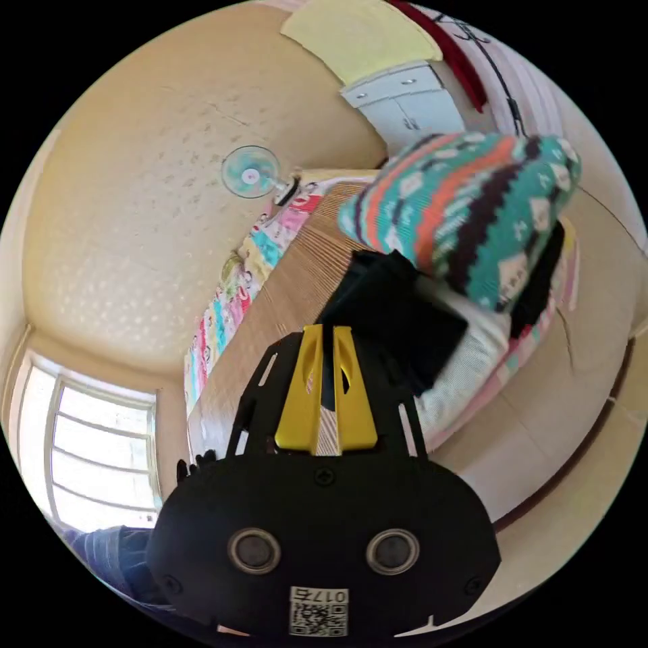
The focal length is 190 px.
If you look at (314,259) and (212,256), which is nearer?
(314,259)

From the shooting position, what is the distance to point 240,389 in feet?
2.69

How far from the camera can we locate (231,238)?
1.50m

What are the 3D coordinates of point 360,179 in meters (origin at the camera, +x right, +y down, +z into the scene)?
(0.158, -0.687, 0.699)

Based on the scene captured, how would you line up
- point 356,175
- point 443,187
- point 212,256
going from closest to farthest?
1. point 443,187
2. point 356,175
3. point 212,256

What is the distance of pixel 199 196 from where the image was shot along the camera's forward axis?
3.638 feet

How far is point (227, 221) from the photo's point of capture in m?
1.37

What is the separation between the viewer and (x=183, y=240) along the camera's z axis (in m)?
1.28

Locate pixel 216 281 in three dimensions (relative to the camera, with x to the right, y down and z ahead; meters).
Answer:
(-1.103, -0.490, 1.691)

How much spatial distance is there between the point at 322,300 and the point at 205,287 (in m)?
1.62

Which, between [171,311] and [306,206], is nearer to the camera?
[306,206]

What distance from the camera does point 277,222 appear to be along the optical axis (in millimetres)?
1151

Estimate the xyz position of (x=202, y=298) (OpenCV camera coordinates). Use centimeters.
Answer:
(-129.0, -33.1, 171.9)

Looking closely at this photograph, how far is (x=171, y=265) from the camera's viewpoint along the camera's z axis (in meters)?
1.35

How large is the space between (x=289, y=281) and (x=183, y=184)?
135.0cm

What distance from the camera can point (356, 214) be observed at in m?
0.35

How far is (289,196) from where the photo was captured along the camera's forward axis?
1.15 meters

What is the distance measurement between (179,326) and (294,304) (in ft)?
5.99

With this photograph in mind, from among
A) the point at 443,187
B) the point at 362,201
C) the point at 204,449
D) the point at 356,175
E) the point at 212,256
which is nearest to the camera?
the point at 443,187

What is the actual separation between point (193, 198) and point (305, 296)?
1.42m

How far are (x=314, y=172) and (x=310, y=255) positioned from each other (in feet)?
2.59

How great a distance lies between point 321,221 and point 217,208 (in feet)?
3.73

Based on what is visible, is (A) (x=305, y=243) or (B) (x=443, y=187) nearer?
(B) (x=443, y=187)
